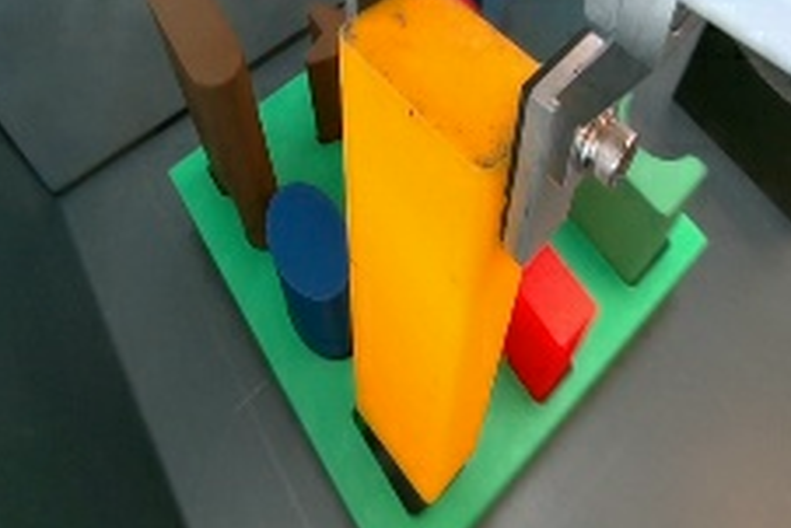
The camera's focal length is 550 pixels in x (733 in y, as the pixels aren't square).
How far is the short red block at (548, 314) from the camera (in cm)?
25.9
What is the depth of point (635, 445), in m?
0.324
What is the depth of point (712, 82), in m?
0.394
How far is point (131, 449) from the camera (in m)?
0.299
